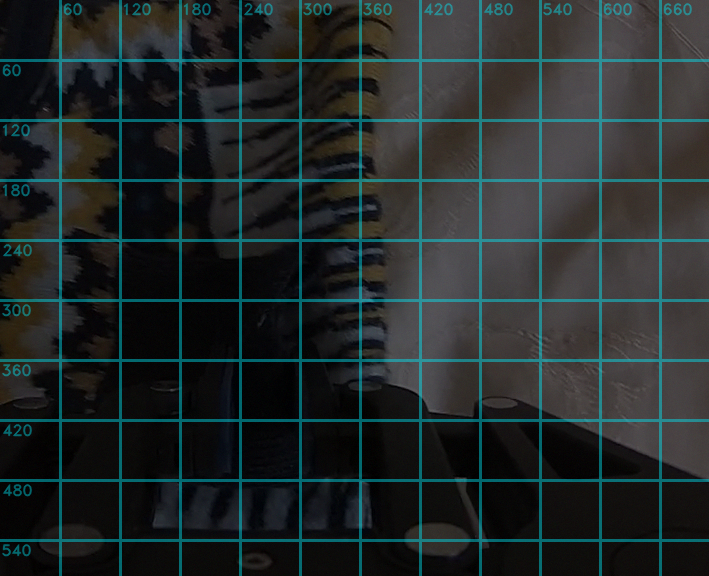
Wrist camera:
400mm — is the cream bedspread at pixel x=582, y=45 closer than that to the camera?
yes
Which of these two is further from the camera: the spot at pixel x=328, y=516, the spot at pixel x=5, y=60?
My answer is the spot at pixel x=5, y=60.
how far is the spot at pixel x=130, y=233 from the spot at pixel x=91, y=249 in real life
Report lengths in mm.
Best guess: 14mm.
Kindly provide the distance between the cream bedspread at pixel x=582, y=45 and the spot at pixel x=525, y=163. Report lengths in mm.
Roughly 47mm in a straight line.
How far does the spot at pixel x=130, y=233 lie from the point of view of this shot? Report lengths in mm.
Estimated at 190mm.
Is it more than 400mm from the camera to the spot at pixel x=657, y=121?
no
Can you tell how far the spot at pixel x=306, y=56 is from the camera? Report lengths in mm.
Estimated at 196mm.
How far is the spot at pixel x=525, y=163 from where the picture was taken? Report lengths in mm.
About 179mm from the camera.
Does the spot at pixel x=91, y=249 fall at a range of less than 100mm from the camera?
no
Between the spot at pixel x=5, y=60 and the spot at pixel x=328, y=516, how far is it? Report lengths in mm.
202mm
